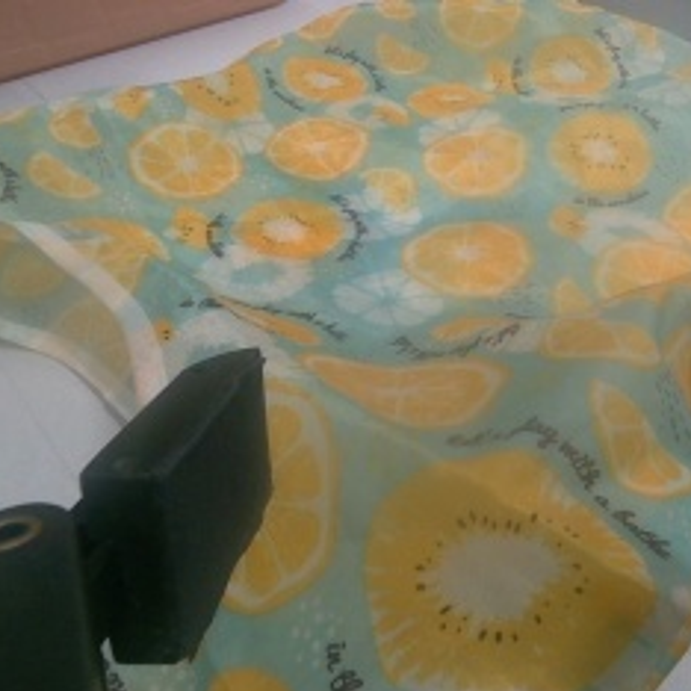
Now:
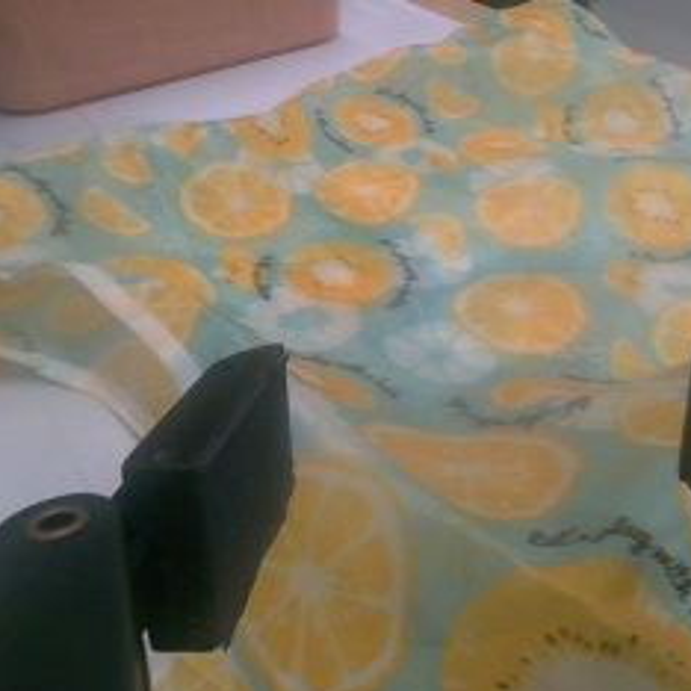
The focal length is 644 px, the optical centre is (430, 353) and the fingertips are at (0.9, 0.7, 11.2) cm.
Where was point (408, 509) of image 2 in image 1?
[335, 420]
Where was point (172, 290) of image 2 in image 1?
[121, 244]
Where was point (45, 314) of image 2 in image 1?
[0, 279]
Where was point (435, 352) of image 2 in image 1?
[383, 299]
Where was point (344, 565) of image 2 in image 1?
[278, 476]
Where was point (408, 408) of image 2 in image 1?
[354, 347]
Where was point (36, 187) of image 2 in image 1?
out of view
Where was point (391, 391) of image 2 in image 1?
[339, 334]
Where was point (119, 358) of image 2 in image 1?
[75, 317]
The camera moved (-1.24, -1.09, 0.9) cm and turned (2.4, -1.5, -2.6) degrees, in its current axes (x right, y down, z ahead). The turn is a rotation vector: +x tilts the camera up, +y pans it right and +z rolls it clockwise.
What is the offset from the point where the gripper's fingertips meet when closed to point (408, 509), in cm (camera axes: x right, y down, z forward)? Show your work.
Match in image 1: (335, 420)
Lens distortion: small
With the camera's turn undone = (335, 420) rotated by (-2.4, 1.5, 2.6) degrees = (348, 443)
Shift in y = 443 - 509 = -66 px
Pixels from centre = 443 - 353 = 90 px
Depth = (focal length * move down - pixels from centre * move ahead) / shift = (644 * (-1.09) - 90 * 0.9) / (-66) = (-701.96 - 81) / (-66) = -782.96 / (-66) = 11.9 cm
Right of the camera = (x - centre x) * depth / focal length = (408 - 430) * 11.9 / 644 = -0.4 cm
Down from the camera = (y - centre y) * depth / focal length = (509 - 353) * 11.9 / 644 = 2.9 cm
Offset = (right, down, depth) - fingertips = (-0.4, 2.9, 11.9) - (0.9, 0.7, 11.2) = (-1.3, 2.2, 0.7) cm
Between the fingers? no
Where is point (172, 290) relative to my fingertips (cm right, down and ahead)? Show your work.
Match in image 1: (121, 244)
Lens distortion: small
With the camera's turn undone = (121, 244) rotated by (-2.4, 1.5, 2.6) degrees = (148, 259)
Shift in y = 259 - 290 = -31 px
Pixels from centre = 259 - 353 = -94 px
Depth = (focal length * move down - pixels from centre * move ahead) / shift = (644 * (-1.09) - (-94) * 0.9) / (-31) = (-701.96 - (-84.6)) / (-31) = -617.36 / (-31) = 19.9 cm
Right of the camera = (x - centre x) * depth / focal length = (172 - 430) * 19.9 / 644 = -8.0 cm
Down from the camera = (y - centre y) * depth / focal length = (290 - 353) * 19.9 / 644 = -1.9 cm
Offset = (right, down, depth) - fingertips = (-8.0, -1.9, 19.9) - (0.9, 0.7, 11.2) = (-8.9, -2.6, 8.7) cm
Between the fingers? no
